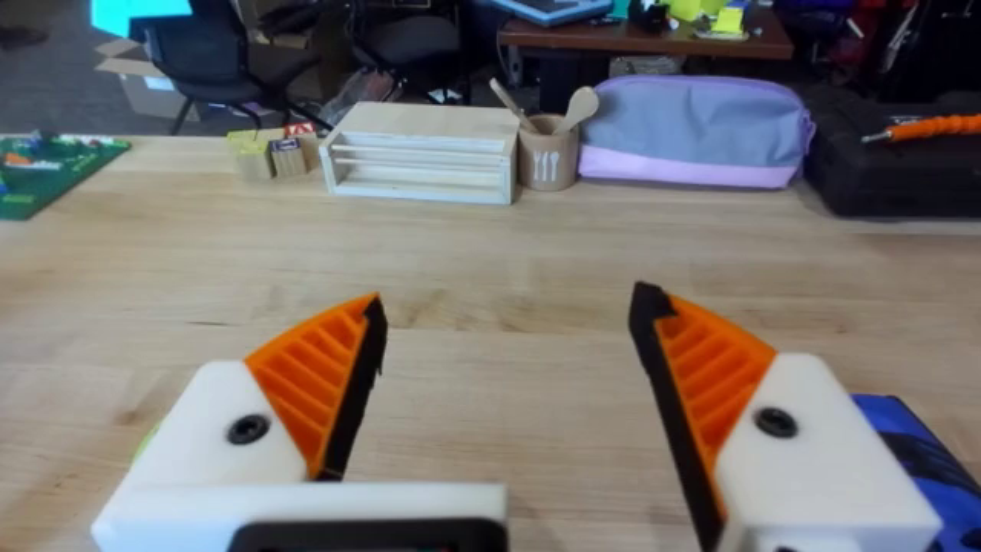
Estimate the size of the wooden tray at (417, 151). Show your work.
Actual span ~ 19.0 cm
Edges: (321, 147), (517, 157)
Apparent span = sqrt((517 - 321)**2 + (157 - 147)**2) = 196 px
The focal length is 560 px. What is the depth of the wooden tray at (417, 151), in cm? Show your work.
Distance = focal length * actual span / apparent span = 560 * 19.0 / 196 = 54.3 cm
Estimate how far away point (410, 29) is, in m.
2.67
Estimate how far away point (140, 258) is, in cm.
48.5
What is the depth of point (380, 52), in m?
2.48
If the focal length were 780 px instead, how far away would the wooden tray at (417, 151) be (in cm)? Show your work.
Distance = focal length * actual span / apparent span = 780 * 19.0 / 196 = 75.6 cm
